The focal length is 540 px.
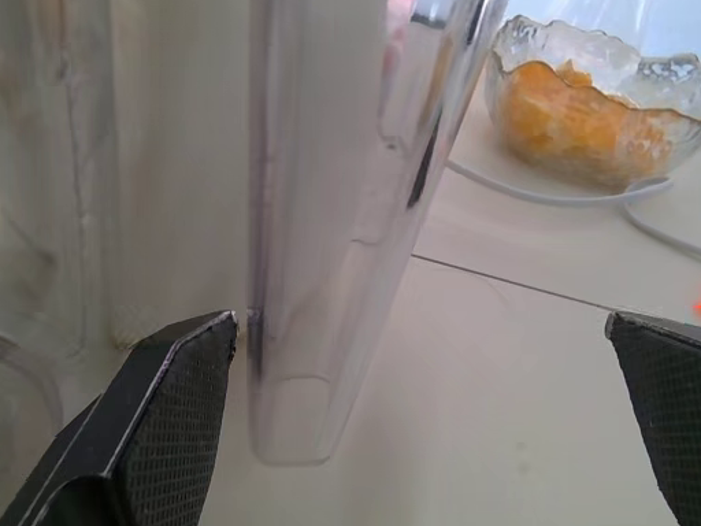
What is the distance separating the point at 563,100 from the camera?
1.106 ft

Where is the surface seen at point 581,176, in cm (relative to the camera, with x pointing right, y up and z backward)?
(15.2, 5.7, -36.2)

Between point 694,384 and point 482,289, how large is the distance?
181 mm

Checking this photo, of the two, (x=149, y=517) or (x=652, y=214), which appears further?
(x=652, y=214)

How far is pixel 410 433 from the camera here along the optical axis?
0.606 ft

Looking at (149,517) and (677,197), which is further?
(677,197)

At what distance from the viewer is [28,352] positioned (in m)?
0.172

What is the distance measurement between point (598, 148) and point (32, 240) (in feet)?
1.051

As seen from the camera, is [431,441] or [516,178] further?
[516,178]

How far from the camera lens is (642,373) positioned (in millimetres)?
89

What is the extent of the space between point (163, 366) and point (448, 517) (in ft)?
0.423

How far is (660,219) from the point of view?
346 millimetres

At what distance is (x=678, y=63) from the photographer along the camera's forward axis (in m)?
0.395

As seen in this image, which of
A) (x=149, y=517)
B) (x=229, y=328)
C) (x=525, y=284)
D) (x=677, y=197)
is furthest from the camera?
(x=677, y=197)

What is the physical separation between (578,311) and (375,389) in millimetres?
121

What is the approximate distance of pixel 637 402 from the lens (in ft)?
0.297

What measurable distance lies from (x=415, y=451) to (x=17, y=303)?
149 mm

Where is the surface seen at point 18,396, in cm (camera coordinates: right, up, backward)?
(-10.3, -4.1, -16.0)

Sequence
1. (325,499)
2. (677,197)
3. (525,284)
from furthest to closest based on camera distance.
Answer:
(677,197)
(525,284)
(325,499)

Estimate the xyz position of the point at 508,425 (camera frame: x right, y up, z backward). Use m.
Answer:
(0.058, -0.059, -0.196)

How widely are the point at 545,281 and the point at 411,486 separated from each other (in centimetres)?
14.2

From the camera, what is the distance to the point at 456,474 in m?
0.177

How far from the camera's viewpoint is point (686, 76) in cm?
38.8
